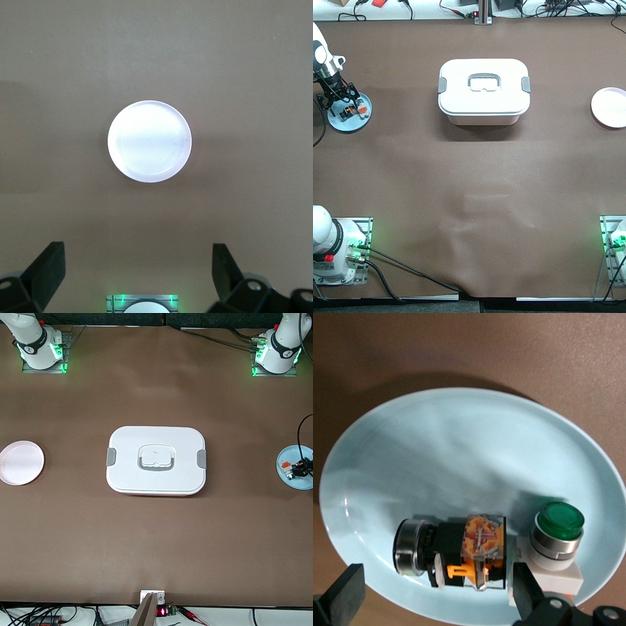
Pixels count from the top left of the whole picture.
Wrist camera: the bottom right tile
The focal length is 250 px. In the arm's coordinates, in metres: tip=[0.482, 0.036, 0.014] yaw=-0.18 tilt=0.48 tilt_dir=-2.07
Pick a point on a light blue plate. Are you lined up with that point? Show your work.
Light blue plate: at (461, 457)
Spot straight below the gripper: (446, 543)
Gap right in the picture ≈ 0.012 m
Gap up in the picture ≈ 0.072 m
Picture right, in the arm's axes = (cos(yaw), sin(yaw)) = (cos(-0.18), sin(-0.18)) = (0.984, -0.179)
Picture up, in the arm's axes = (-sin(yaw), cos(yaw)) = (0.179, 0.984)
Move = gap right × picture right + gap up × picture up = 0.012 × (0.984, -0.179) + 0.072 × (0.179, 0.984) = (0.025, 0.069) m
Target = tip + move = (0.482, 0.036) + (0.025, 0.069) = (0.507, 0.105) m
Length of the move = √(0.025² + 0.069²) = 0.073 m
Lined up (within 0.02 m)? 0.073 ≥ 0.02, so no
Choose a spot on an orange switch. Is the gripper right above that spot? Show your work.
Orange switch: at (461, 550)
Spot straight below the gripper: (446, 543)
Gap right in the picture ≈ 0.016 m
Gap up in the picture ≈ 0.030 m (measured in the arm's xy plane; from this camera angle, the point appears below the landing spot)
Picture right, in the arm's axes = (cos(yaw), sin(yaw)) = (cos(-0.18), sin(-0.18)) = (0.984, -0.179)
Picture up, in the arm's axes = (-sin(yaw), cos(yaw)) = (0.179, 0.984)
Move = gap right × picture right + gap up × picture up = 0.016 × (0.984, -0.179) + 0.030 × (0.179, 0.984) = (0.021, 0.027) m
Target = tip + move = (0.482, 0.036) + (0.021, 0.027) = (0.503, 0.063) m
Length of the move = √(0.021² + 0.027²) = 0.034 m
Lined up (within 0.02 m)? 0.034 ≥ 0.02, so no
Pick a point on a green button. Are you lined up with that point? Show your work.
Green button: at (559, 541)
Spot straight below the gripper: (446, 543)
Gap right in the picture ≈ 0.066 m
Gap up in the picture ≈ 0.039 m
Picture right, in the arm's axes = (cos(yaw), sin(yaw)) = (cos(-0.18), sin(-0.18)) = (0.984, -0.179)
Picture up, in the arm's axes = (-sin(yaw), cos(yaw)) = (0.179, 0.984)
Move = gap right × picture right + gap up × picture up = 0.066 × (0.984, -0.179) + 0.039 × (0.179, 0.984) = (0.072, 0.027) m
Target = tip + move = (0.482, 0.036) + (0.072, 0.027) = (0.554, 0.063) m
Length of the move = √(0.072² + 0.027²) = 0.077 m
Lined up (within 0.02 m)? 0.077 ≥ 0.02, so no
